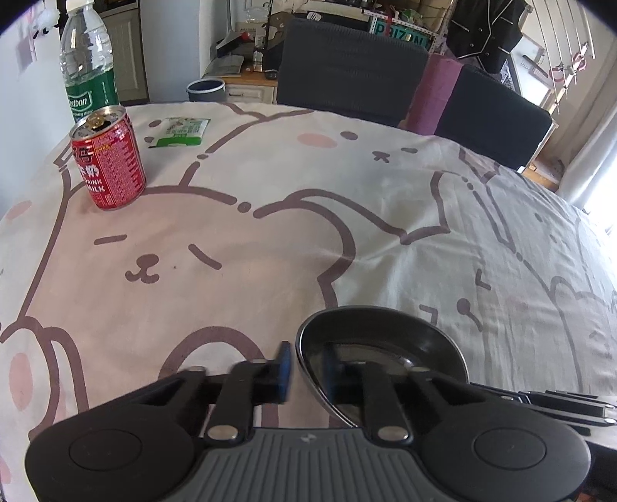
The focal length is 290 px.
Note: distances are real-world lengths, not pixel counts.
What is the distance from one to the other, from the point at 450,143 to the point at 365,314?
40.5 centimetres

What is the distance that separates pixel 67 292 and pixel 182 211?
0.448 ft

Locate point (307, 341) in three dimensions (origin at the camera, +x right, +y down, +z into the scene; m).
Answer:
(0.000, 0.034, 0.163)

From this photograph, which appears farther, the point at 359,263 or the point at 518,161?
the point at 518,161

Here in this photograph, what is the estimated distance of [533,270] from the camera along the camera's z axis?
0.296 metres

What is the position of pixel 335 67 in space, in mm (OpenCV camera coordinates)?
(74, -564, 603)

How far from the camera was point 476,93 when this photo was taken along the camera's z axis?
25.49 inches

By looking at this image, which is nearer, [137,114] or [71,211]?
[71,211]

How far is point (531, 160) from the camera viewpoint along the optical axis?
29.81 inches

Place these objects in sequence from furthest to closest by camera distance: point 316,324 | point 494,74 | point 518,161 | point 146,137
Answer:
1. point 494,74
2. point 518,161
3. point 146,137
4. point 316,324

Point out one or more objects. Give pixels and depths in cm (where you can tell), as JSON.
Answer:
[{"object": "water bottle", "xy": [91, 66]}, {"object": "shiny steel bowl", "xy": [386, 340], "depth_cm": 19.3}, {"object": "green packet", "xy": [181, 131], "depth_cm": 31.7}, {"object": "bear-print tablecloth", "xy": [270, 232], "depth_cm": 25.5}, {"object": "red milk can", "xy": [110, 166], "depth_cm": 20.5}, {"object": "bin", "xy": [206, 89], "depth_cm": 151.2}]

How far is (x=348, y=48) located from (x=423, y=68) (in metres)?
0.221

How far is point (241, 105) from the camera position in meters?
0.372

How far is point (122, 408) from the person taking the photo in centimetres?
6.2

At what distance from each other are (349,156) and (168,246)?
0.240 m

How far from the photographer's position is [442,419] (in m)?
0.061

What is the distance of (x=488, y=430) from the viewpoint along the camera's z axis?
0.054 meters

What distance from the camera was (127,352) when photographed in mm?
181
